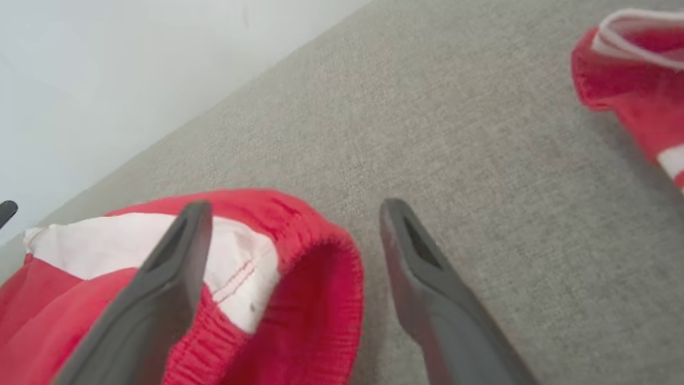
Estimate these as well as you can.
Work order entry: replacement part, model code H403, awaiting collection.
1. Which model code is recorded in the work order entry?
H403
2. which is nearer, the point at 345,209 or the point at 665,287
Answer in a sentence.
The point at 665,287 is nearer.
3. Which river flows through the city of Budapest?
The Danube flows through Budapest.
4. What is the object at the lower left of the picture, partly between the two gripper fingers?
It is a piece of red and white fabric.
5. If I'm looking through this camera, how far away is the point at 588,250? Tell me briefly.
Approximately 4.6 inches.
6. What's the camera's distance to the garment at pixel 284,326? Tell me briefly.
5.0 inches or so.
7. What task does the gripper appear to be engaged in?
Grasping or handling cloth
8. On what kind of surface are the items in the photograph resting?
A plain grey, textured surface
9. Tell me the distance between the point at 427,44 and the garment at pixel 284,326. Tell me briefly.
5.9 inches
